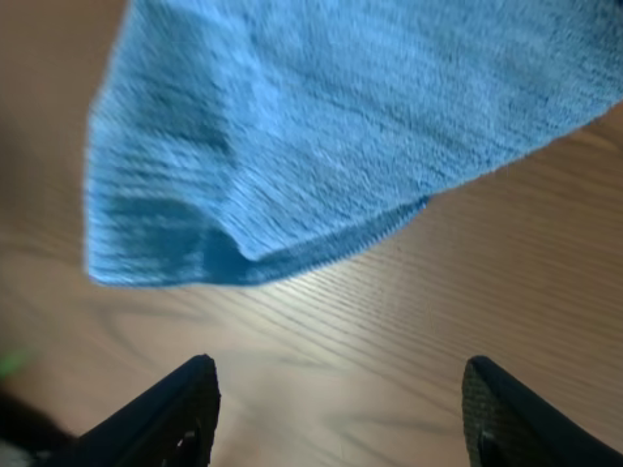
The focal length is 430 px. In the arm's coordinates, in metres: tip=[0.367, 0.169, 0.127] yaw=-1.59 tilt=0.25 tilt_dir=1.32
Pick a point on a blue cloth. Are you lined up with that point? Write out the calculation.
Blue cloth: at (294, 112)
Spot straight below the gripper: (397, 217)
Gap right in the picture ≈ -0.052 m
Gap up in the picture ≈ 0.047 m
Picture right, in the arm's axes = (cos(yaw), sin(yaw)) = (cos(-1.59), sin(-1.59)) = (-0.019, -1.000)
Picture up, in the arm's axes = (-sin(yaw), cos(yaw)) = (1.000, -0.019)
Move = gap right × picture right + gap up × picture up = -0.052 × (-0.019, -1.000) + 0.047 × (1.000, -0.019) = (0.048, 0.051) m
Target = tip + move = (0.367, 0.169) + (0.048, 0.051) = (0.415, 0.220) m
Length of the move = √(0.048² + 0.051²) = 0.070 m
Lined up (within 0.02 m)? 0.070 ≥ 0.02, so no
